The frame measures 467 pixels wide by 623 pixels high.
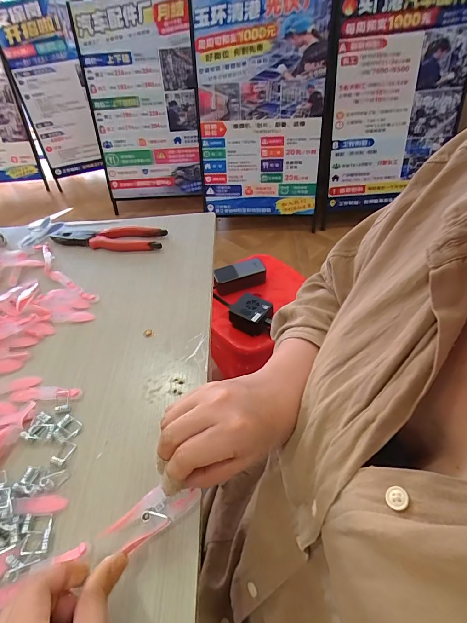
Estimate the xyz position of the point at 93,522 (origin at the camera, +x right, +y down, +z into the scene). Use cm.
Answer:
(-11.3, 17.0, 27.1)

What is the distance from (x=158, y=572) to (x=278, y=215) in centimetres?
161.5

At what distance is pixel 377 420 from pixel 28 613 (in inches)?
8.66

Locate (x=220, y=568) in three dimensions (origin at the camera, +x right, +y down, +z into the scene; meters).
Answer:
(-0.013, 0.259, 0.339)

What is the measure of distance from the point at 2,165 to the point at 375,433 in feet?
8.320

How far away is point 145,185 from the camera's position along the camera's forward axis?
69.04 inches

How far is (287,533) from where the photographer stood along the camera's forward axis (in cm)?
28.6

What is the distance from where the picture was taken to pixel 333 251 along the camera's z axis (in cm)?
36.6

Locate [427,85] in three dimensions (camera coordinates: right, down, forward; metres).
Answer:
(0.893, -1.041, 1.543)

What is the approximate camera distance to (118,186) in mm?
1734

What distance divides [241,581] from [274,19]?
196.3cm

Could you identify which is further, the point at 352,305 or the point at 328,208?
the point at 328,208

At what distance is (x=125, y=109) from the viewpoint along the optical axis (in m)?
1.598

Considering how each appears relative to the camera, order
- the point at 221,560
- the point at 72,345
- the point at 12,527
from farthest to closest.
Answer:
the point at 72,345 → the point at 221,560 → the point at 12,527

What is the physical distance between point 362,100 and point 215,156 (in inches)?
28.86

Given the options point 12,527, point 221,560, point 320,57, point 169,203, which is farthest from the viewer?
point 169,203

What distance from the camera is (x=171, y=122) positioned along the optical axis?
166.6 centimetres

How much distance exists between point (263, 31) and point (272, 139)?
46.8cm

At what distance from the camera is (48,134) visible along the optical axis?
1.929m

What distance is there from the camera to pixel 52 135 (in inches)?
75.96

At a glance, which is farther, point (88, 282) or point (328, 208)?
point (328, 208)

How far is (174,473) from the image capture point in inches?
9.23

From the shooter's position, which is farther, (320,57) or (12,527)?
(320,57)
